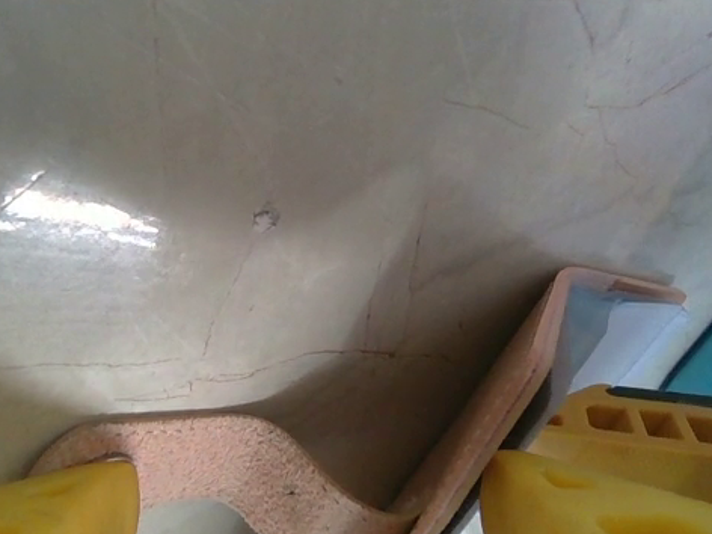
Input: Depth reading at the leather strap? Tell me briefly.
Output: That's 10.9 cm.
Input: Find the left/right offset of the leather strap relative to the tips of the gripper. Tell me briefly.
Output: 0.9 cm to the left, approximately.
